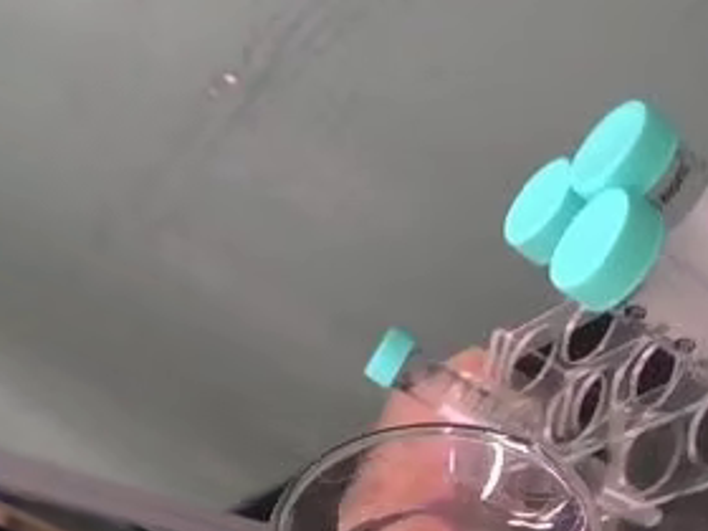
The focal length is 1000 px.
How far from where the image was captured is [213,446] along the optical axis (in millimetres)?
1464

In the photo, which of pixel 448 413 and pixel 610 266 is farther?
pixel 448 413

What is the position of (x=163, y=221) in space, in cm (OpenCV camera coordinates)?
(-20.0, -4.7, 104.8)

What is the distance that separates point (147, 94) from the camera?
896 mm

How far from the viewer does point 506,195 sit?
0.86 m

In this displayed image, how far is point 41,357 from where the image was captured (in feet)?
4.59

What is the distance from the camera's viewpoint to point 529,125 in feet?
2.59

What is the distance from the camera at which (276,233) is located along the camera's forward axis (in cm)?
100.7

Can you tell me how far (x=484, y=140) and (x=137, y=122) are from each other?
0.33m

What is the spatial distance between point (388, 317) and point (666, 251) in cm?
79.8

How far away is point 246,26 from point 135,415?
0.82 meters

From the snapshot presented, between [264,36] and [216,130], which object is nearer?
[264,36]

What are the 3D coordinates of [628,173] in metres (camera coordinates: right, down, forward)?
(0.078, -0.027, 0.283)

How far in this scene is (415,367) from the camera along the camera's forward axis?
0.37 metres

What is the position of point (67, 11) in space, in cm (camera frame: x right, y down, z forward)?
(-24.6, -21.8, 83.7)

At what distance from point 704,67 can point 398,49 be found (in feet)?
0.75

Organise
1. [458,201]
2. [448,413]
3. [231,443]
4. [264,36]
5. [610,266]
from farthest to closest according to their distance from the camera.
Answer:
1. [231,443]
2. [458,201]
3. [264,36]
4. [448,413]
5. [610,266]

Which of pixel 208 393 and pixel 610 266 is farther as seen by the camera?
pixel 208 393

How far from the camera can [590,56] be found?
2.355ft

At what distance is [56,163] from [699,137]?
629mm

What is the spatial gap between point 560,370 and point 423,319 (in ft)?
2.20

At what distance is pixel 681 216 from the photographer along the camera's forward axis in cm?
28.6

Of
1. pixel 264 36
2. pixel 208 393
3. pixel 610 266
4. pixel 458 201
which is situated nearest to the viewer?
pixel 610 266
